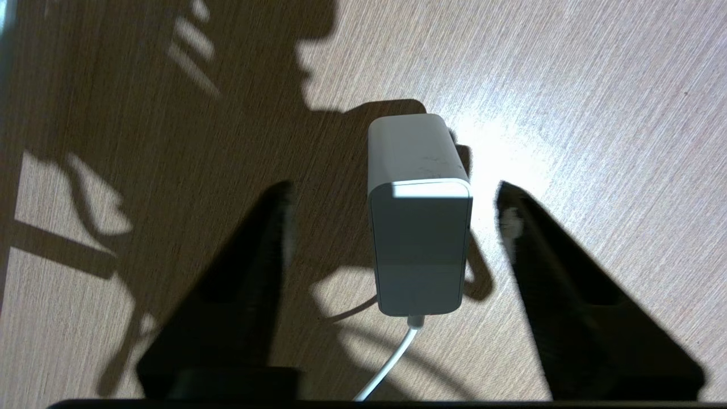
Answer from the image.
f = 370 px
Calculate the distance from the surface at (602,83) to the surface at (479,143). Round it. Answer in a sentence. It comes to 5 cm.
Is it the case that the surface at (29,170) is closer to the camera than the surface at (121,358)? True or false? true
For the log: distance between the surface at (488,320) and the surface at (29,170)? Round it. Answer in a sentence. I get 21 cm.
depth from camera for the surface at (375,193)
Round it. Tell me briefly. 10 cm or so.
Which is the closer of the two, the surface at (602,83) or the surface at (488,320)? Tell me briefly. The surface at (602,83), by the look of it.
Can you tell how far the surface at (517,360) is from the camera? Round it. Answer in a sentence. Its depth is about 17 cm.
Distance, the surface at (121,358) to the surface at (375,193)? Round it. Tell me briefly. Close to 18 cm.
